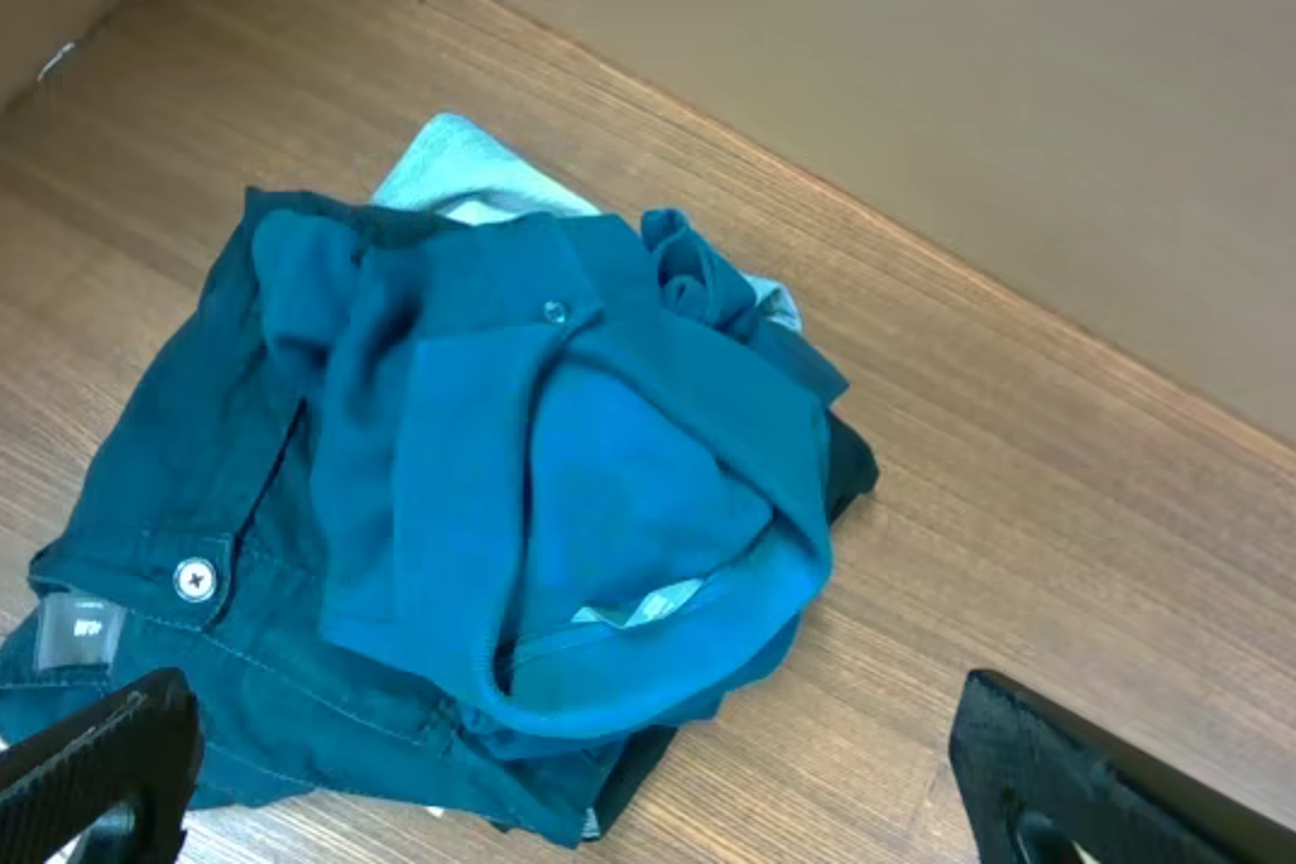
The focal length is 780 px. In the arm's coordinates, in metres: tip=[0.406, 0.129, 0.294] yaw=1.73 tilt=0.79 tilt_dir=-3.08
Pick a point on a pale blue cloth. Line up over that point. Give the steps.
Pale blue cloth: pixel (462, 178)
Spot straight below the gripper: (523, 700)
Error right in the picture ≈ -0.039 m
Error up in the picture ≈ 0.253 m
Picture right, in the arm's axes = (cos(yaw), sin(yaw)) = (cos(1.73), sin(1.73)) = (-0.159, 0.987)
Picture up, in the arm's axes = (-sin(yaw), cos(yaw)) = (-0.987, -0.159)
Move = error right · picture right + error up · picture up = -0.039 · (-0.159, 0.987) + 0.253 · (-0.987, -0.159) = (-0.244, -0.079) m
Goal = tip + move = (0.406, 0.129) + (-0.244, -0.079) = (0.162, 0.050) m
Length of the move = √((-0.244)² + (-0.079)²) = 0.256 m
Lined up already (within 0.02 m)? 0.256 ≥ 0.02, so no
